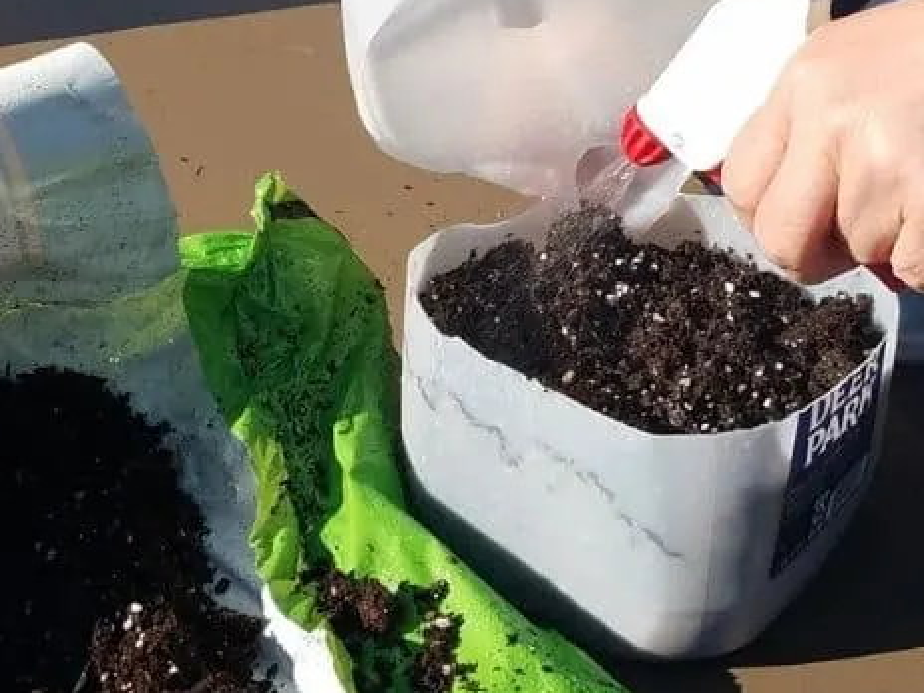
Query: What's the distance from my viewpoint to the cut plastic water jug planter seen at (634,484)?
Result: That's 81.6 centimetres.
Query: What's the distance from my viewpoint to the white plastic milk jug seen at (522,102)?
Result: That's 91.8 centimetres.
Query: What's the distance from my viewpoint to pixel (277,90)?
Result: That's 114.6 centimetres.
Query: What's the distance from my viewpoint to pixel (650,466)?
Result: That's 80.8 centimetres.
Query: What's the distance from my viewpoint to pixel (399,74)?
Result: That's 87.8 centimetres.
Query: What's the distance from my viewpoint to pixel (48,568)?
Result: That's 85.6 centimetres.
